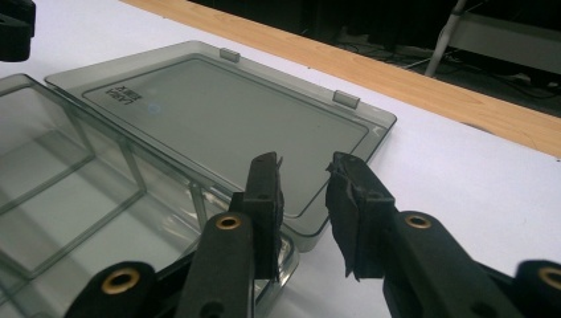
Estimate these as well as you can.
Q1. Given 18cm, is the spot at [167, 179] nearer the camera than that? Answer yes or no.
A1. Yes.

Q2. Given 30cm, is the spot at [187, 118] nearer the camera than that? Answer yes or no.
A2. Yes.

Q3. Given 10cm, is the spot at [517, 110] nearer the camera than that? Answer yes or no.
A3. No.

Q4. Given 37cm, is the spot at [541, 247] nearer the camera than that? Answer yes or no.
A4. Yes.

